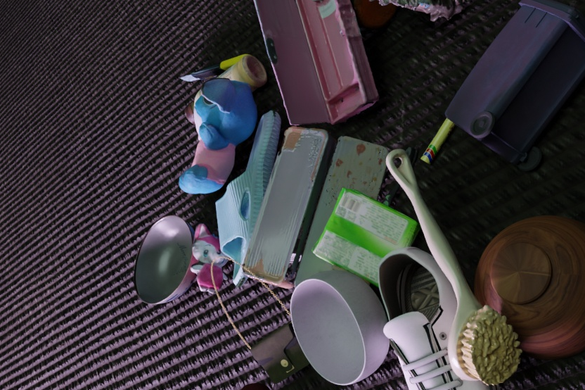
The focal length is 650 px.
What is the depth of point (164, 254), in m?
1.02
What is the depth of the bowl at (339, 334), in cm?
75.9
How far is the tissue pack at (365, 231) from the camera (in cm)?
78.8
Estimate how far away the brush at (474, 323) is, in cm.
65.5
